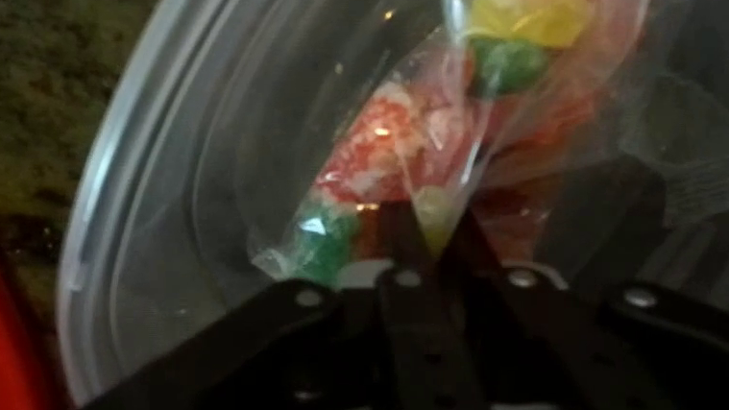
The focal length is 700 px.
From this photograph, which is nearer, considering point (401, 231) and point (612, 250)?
point (401, 231)

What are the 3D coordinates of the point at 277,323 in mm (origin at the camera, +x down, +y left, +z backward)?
(19, 14, -113)

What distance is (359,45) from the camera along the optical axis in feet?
0.612

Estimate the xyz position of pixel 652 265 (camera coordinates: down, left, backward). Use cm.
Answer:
(1.9, -9.2, -23.9)

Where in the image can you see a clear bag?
(528,25)

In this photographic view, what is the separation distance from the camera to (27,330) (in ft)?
0.687

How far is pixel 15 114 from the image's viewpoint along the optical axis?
186mm

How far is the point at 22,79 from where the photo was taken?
0.599ft

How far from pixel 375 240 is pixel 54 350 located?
118 millimetres

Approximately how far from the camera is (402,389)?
93 millimetres

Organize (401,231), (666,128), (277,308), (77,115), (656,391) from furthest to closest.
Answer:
(666,128) → (77,115) → (401,231) → (277,308) → (656,391)

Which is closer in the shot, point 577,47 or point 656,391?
point 656,391

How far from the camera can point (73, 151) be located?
7.55 inches

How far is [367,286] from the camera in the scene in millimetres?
135

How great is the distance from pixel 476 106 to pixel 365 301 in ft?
0.184

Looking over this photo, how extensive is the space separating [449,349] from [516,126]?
74 mm

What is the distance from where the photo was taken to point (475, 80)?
0.158m

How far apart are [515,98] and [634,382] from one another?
78 millimetres
